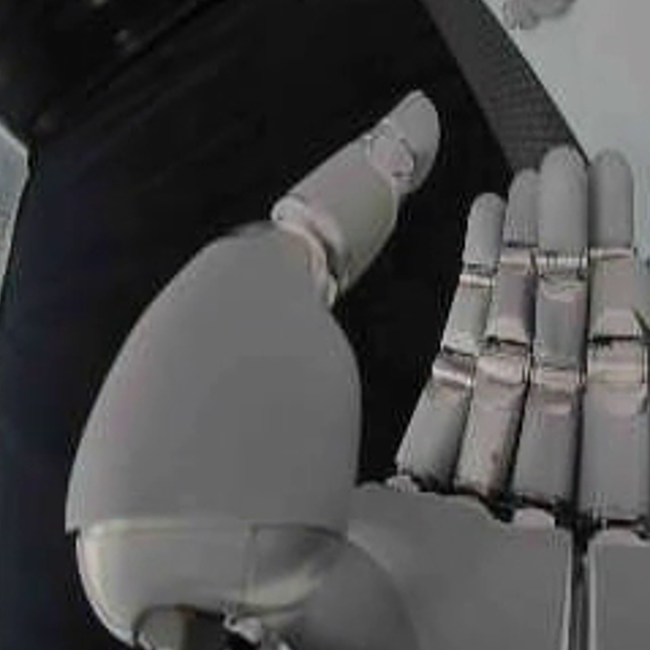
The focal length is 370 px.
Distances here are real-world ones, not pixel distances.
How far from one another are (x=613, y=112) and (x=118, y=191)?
136.3 centimetres

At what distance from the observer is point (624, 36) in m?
0.111

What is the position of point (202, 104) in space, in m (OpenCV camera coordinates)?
(-0.429, -0.581, 1.107)

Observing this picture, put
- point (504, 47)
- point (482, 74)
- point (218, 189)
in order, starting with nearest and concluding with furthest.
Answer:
point (504, 47) → point (482, 74) → point (218, 189)

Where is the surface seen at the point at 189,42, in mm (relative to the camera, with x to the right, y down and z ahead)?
(-565, -868, 1213)

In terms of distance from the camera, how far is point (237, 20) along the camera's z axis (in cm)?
115.8

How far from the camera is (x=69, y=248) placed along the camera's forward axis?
1163 mm

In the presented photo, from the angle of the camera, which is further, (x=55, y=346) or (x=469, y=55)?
(x=55, y=346)

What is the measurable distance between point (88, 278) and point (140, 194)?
11.34 inches

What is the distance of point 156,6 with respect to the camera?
114.2 cm

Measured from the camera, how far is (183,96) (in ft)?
3.758

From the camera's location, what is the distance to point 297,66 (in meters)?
1.029

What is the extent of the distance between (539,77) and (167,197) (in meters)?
1.094

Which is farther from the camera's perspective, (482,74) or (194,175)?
(194,175)

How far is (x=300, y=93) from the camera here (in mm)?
997

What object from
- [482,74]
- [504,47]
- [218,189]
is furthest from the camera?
[218,189]

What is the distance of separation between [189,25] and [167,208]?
2.322 ft

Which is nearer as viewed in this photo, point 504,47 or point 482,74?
point 504,47

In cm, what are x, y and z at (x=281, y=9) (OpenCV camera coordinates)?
(-18.3, -90.0, 111.0)

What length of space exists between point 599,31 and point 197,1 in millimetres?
1539

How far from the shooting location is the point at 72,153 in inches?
50.89

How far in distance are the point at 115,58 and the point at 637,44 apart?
1765 millimetres

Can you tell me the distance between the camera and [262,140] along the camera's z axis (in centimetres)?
100.7
